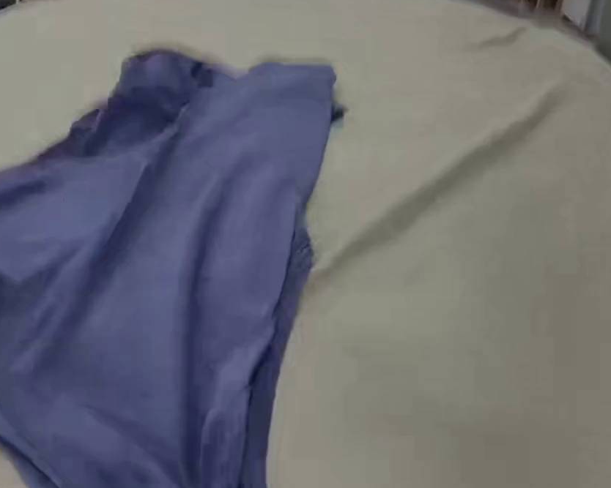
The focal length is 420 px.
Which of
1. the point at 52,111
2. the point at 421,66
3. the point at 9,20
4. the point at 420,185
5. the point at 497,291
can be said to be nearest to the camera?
the point at 497,291

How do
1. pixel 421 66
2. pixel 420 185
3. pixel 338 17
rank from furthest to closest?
pixel 338 17 > pixel 421 66 > pixel 420 185

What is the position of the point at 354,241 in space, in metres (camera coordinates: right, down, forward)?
(0.031, -0.002, 0.269)

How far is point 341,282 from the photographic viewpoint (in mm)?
243

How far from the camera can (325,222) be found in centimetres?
28.1

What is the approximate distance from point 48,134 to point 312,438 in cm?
38.8

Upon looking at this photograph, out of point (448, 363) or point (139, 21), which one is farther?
point (139, 21)

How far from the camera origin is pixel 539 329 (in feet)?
0.767

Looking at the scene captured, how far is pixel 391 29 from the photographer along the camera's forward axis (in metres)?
0.670

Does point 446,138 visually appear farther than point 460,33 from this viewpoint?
No

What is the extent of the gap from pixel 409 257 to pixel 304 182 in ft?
0.295

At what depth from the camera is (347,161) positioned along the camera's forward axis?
1.107ft

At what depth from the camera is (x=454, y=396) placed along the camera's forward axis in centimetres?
19.7

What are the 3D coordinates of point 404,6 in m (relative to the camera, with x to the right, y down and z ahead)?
(0.244, -0.534, 0.852)

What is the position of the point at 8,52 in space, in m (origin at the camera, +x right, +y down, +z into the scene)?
(-0.569, -0.445, 0.671)

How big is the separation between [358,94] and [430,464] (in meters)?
0.371

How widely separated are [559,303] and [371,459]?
17.3cm

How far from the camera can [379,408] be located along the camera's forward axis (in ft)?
0.622

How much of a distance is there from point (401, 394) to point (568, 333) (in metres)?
0.130

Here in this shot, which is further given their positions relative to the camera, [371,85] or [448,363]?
[371,85]

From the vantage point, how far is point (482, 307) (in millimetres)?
241

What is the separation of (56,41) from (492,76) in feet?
2.444

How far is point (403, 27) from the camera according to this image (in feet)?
2.266
